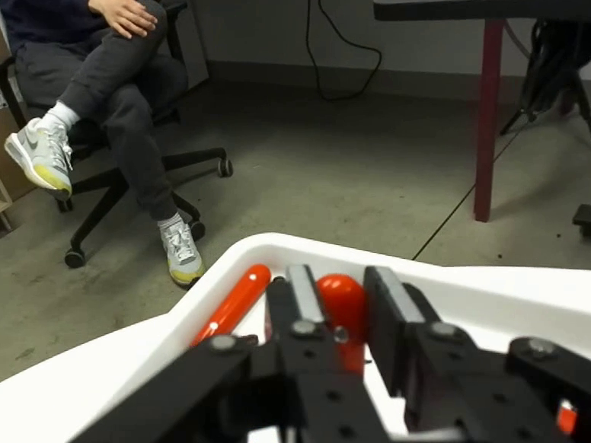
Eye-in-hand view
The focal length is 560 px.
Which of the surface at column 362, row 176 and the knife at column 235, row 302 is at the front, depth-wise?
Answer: Of the two, the surface at column 362, row 176 and the knife at column 235, row 302, the one nearest the camera is the knife at column 235, row 302.
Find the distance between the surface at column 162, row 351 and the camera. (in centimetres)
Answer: The camera is separated from the surface at column 162, row 351 by 33.3 cm.
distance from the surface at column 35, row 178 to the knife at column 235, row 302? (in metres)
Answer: The direct distance between the surface at column 35, row 178 and the knife at column 235, row 302 works out to 1.097 m.
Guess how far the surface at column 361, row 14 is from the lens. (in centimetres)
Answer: The surface at column 361, row 14 has a depth from the camera of 250.6 cm.
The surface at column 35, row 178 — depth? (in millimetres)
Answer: The surface at column 35, row 178 appears at a camera distance of 1287 mm.
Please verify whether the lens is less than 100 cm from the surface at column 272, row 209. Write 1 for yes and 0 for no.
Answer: 0
